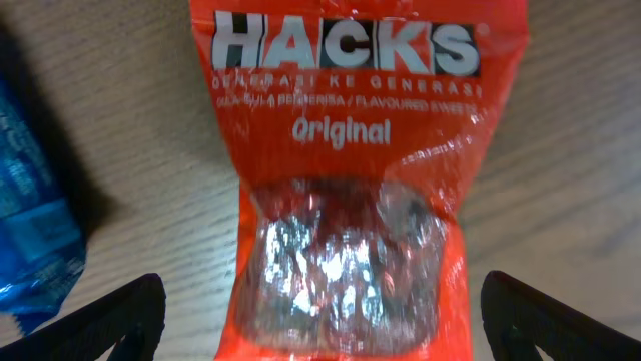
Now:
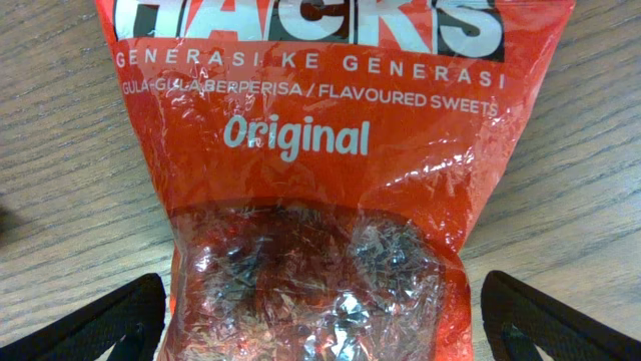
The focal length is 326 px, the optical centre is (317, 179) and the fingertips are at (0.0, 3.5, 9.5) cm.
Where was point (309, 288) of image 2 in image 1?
[350, 236]
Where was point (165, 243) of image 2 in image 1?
[228, 219]
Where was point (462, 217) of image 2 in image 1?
[455, 188]
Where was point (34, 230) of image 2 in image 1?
[130, 212]
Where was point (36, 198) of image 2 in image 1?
[133, 187]
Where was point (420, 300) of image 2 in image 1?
[428, 249]
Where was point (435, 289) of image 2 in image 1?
[438, 240]
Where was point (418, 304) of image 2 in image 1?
[426, 252]
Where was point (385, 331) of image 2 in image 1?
[404, 271]
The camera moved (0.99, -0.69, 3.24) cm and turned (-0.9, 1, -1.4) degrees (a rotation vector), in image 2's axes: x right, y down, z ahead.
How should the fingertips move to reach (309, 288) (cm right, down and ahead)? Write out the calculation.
In image 1: (350, 236)
Lens distortion: small
Corrected for the turn = (350, 236) rotated by (0.9, -1, 1.4) degrees = (343, 231)
Shift in y = 231 - 288 = -57 px
Pixels from centre = 231 - 179 = 52 px
Depth = (focal length · move down - pixels from centre · move ahead) / shift = (326 · (-0.69) - 52 · 3.24) / (-57) = (-224.94 - 168.48) / (-57) = -393.42 / (-57) = 6.9 cm
Right of the camera = (x - centre x) · depth / focal length = (309 - 317) · 6.9 / 326 = -0.2 cm
Down from the camera = (y - centre y) · depth / focal length = (288 - 179) · 6.9 / 326 = 2.3 cm
Offset = (right, down, depth) - fingertips = (-0.2, 2.3, 6.9) - (0.0, 3.5, 9.5) = (-0.2, -1.2, -2.6) cm
If I closed now, would that point be between the fingertips? no
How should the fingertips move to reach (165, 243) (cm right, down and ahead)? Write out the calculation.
In image 1: (228, 219)
Lens distortion: small
Corrected for the turn = (228, 219) rotated by (0.9, -1, 1.4) degrees = (221, 212)
Shift in x = 221 - 165 = 56 px
Pixels from centre = 221 - 317 = -96 px
Depth = (focal length · move right - pixels from centre · move ahead) / shift = (326 · 0.99 - (-96) · 3.24) / 56 = (322.74 - (-311.04)) / 56 = 633.78 / 56 = 11.3 cm
Right of the camera = (x - centre x) · depth / focal length = (165 - 317) · 11.3 / 326 = -5.3 cm
Down from the camera = (y - centre y) · depth / focal length = (243 - 179) · 11.3 / 326 = 2.2 cm
Offset = (right, down, depth) - fingertips = (-5.3, 2.2, 11.3) - (0.0, 3.5, 9.5) = (-5.3, -1.3, 1.8) cm
If I closed now, would that point be between the fingertips? no
